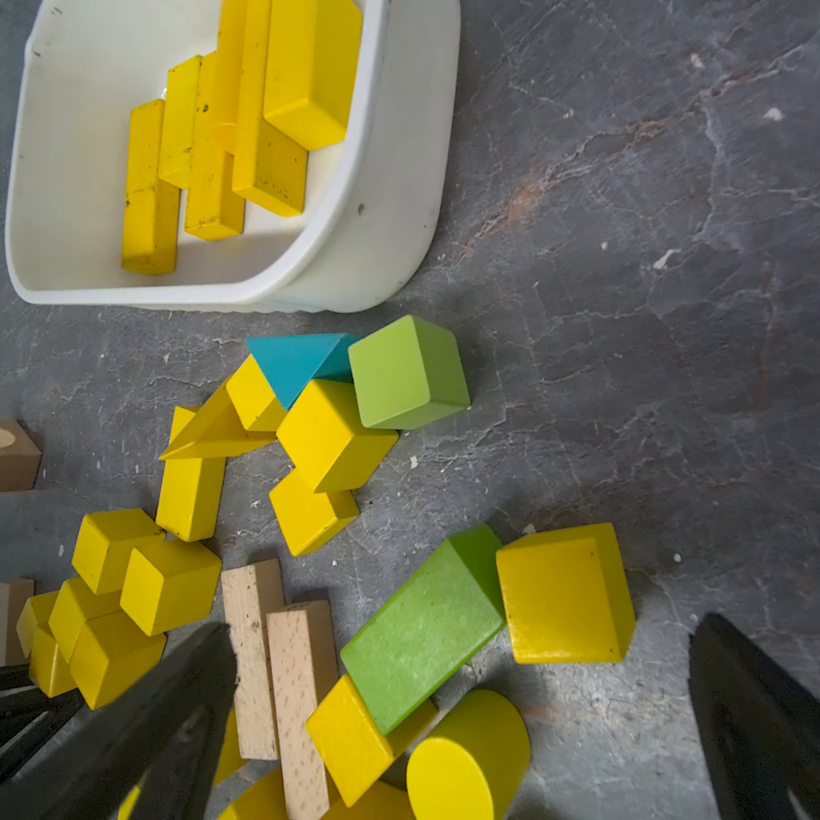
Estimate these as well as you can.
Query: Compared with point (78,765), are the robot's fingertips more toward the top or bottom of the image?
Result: Top.
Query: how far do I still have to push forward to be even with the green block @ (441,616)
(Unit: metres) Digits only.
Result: 0.037
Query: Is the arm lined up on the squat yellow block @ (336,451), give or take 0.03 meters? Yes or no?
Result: No.
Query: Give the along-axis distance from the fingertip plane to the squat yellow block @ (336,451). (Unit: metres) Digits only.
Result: 0.079
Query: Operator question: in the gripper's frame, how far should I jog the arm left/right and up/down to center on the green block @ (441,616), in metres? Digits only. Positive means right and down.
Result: (-0.005, 0.033)
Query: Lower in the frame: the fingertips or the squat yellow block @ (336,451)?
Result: The fingertips.
